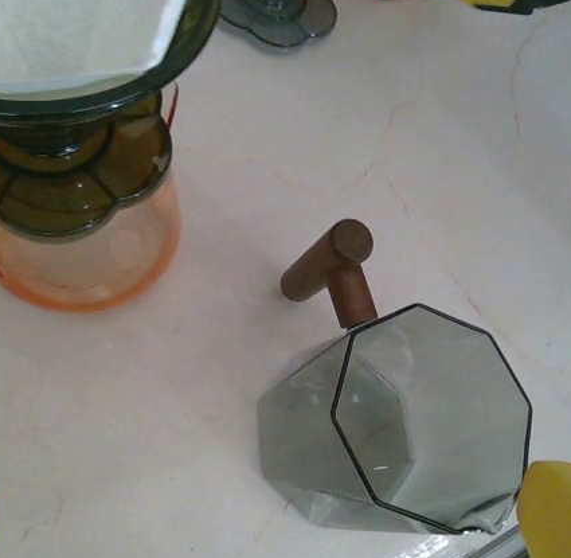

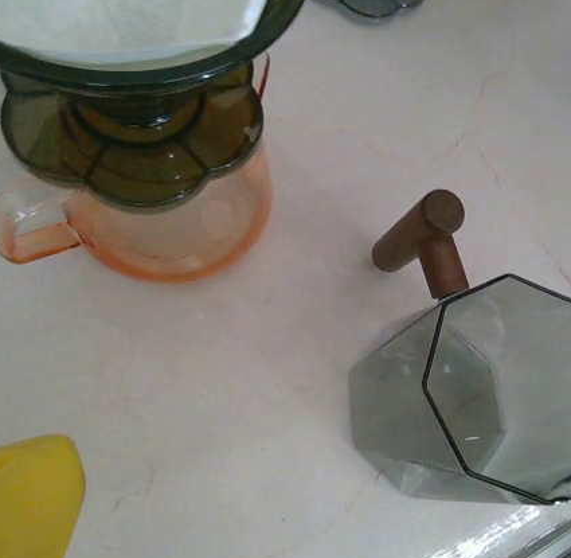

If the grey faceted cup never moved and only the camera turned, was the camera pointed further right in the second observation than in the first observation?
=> no
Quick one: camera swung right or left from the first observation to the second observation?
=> left
